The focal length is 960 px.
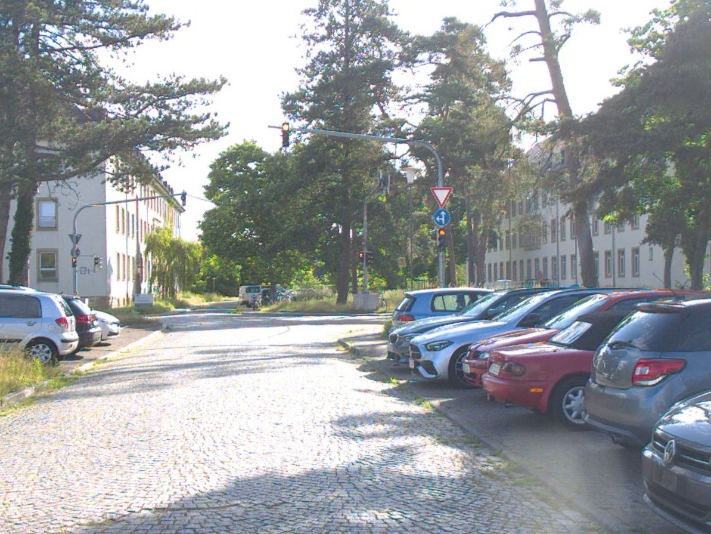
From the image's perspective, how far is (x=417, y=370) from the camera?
16.0m

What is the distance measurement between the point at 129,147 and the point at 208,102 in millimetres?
5654

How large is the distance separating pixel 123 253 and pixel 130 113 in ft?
120

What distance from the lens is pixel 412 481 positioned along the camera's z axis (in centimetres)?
779

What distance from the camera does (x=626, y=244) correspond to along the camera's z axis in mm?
78489

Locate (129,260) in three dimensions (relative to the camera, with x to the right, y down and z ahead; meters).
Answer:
(-18.78, -0.54, 78.88)

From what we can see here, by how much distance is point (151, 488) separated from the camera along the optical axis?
749 centimetres

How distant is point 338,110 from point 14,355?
49.9 meters

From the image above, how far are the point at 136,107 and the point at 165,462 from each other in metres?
33.1

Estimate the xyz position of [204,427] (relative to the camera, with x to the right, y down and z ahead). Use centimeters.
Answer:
(-165, 166, 1036)

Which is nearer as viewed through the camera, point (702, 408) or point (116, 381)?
point (702, 408)

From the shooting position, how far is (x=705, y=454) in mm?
5880

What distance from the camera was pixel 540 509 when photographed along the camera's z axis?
23.6 feet

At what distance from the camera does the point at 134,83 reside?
43422 mm

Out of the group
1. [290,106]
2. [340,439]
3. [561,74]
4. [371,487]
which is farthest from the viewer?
[290,106]

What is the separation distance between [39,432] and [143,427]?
1147mm

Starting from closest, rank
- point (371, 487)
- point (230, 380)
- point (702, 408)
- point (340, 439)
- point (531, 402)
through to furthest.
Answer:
point (702, 408), point (371, 487), point (340, 439), point (531, 402), point (230, 380)

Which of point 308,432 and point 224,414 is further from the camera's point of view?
point 224,414

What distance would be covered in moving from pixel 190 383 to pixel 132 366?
4.69 metres

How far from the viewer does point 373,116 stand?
207ft

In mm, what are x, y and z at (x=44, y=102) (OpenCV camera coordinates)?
(-13235, -6696, 40441)

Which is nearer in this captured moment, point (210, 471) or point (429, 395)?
point (210, 471)

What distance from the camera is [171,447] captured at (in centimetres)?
914
